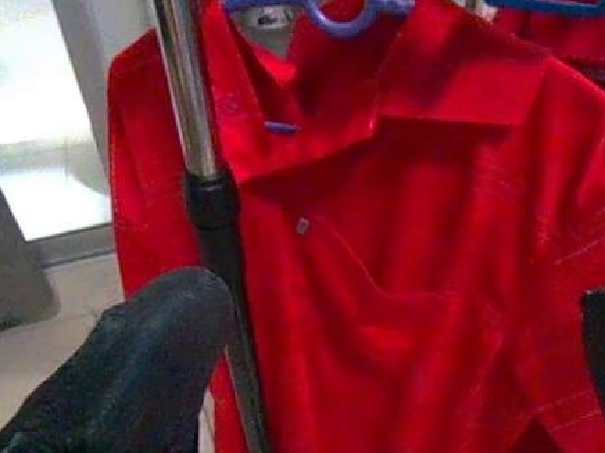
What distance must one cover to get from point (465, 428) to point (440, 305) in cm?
11.7

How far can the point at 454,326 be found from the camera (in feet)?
1.215

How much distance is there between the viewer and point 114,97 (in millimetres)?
392

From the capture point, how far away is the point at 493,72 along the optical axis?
0.900 feet

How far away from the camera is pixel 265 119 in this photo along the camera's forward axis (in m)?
0.361

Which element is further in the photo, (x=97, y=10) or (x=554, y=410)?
(x=97, y=10)

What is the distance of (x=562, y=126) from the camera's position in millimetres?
276

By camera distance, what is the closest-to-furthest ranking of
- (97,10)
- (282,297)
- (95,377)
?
(95,377), (282,297), (97,10)

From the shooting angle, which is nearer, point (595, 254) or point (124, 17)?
point (595, 254)

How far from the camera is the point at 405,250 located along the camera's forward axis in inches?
13.88

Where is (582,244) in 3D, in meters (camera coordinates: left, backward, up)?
(-0.152, -0.297, -0.010)

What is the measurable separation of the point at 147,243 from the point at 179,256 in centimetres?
2.8

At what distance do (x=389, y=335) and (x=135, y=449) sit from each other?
34.3 cm

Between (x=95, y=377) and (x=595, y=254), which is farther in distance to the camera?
(x=595, y=254)

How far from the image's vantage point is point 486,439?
0.424m

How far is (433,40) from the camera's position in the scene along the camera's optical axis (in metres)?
0.281

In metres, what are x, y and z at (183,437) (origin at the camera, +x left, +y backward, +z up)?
(0.017, -0.081, -0.030)

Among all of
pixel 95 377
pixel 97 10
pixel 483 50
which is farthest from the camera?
pixel 97 10

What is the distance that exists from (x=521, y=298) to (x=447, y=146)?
10.8 centimetres

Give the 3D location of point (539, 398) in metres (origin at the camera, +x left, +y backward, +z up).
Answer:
(-0.153, -0.350, -0.111)

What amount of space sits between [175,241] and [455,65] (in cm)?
24.2

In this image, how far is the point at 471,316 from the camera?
361 millimetres

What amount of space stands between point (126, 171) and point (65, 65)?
85.2 centimetres
